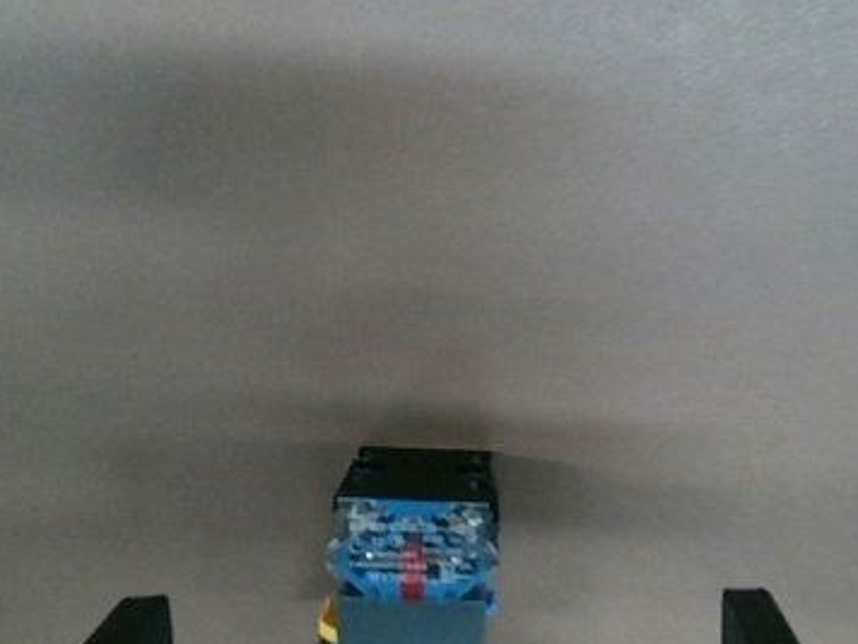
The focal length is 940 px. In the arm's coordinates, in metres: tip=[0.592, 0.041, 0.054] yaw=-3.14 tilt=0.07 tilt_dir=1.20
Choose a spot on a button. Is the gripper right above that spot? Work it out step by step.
Button: at (413, 640)
Spot straight below the gripper: (460, 526)
Offset right in the picture ≈ -0.011 m
Offset up in the picture ≈ -0.026 m
Picture right, in the arm's axes = (cos(yaw), sin(yaw)) = (cos(-3.14), sin(-3.14)) = (-1.000, -0.002)
Picture up, in the arm's axes = (-sin(yaw), cos(yaw)) = (0.002, -1.000)
Move = offset right × picture right + offset up × picture up = -0.011 × (-1.000, -0.002) + (-0.026) × (0.002, -1.000) = (0.011, 0.026) m
New position = tip + move = (0.592, 0.041) + (0.011, 0.026) = (0.603, 0.067) m
Length of the move = √(0.011² + 0.026²) = 0.028 m
Lined up (within 0.02 m)? 0.028 ≥ 0.02, so no
